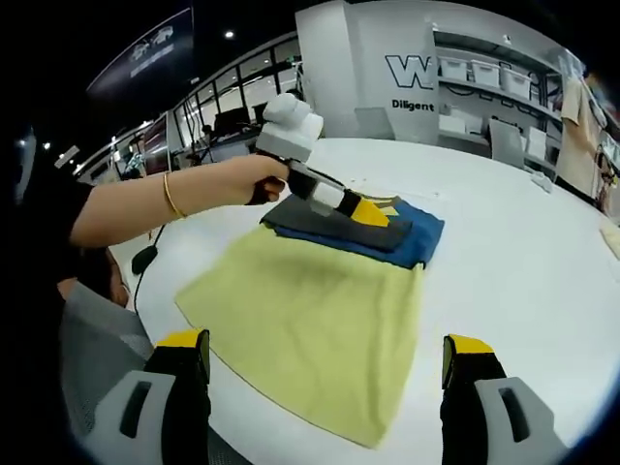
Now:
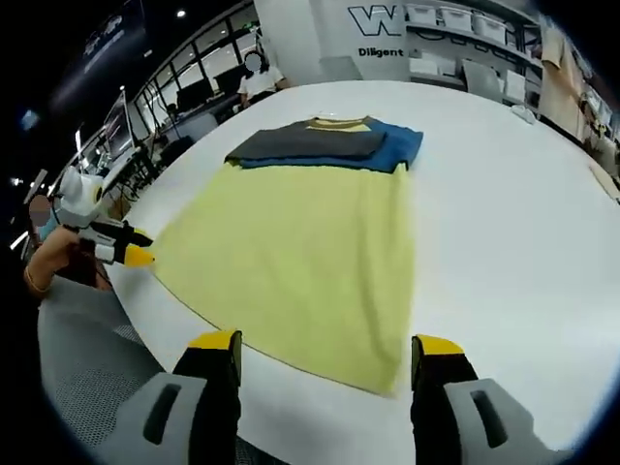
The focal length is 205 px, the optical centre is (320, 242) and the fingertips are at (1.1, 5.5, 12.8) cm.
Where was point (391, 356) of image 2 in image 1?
[383, 423]
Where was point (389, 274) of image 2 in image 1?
[392, 362]
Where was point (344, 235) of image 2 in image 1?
[361, 326]
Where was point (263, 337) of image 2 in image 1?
[274, 388]
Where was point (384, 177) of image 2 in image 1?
[403, 273]
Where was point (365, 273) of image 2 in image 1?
[374, 358]
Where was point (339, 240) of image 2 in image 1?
[356, 329]
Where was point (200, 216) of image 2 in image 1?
[231, 273]
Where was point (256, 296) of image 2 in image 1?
[275, 358]
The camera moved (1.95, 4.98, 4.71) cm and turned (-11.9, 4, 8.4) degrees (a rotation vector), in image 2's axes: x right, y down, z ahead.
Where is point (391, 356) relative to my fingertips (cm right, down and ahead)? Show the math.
Same point in image 1: (383, 423)
Lens distortion: too large to triangulate
Depth by eye: about 12.1 cm
Right of the camera: about 5.0 cm
Down from the camera: about 8.0 cm
From the fingertips = (right, down, depth) - fingertips = (5.0, 8.0, 12.1) - (1.1, 5.5, 12.8) = (3.9, 2.5, -0.7) cm
Is that point where the fingertips would close? no
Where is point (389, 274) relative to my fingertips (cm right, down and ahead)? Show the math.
Same point in image 1: (392, 362)
Lens distortion: too large to triangulate
Depth by eye: about 15.9 cm
Right of the camera: about 5.6 cm
Down from the camera: about 2.6 cm
From the fingertips = (right, down, depth) - fingertips = (5.6, 2.6, 15.9) - (1.1, 5.5, 12.8) = (4.5, -2.9, 3.1) cm
Is that point where the fingertips would close? no
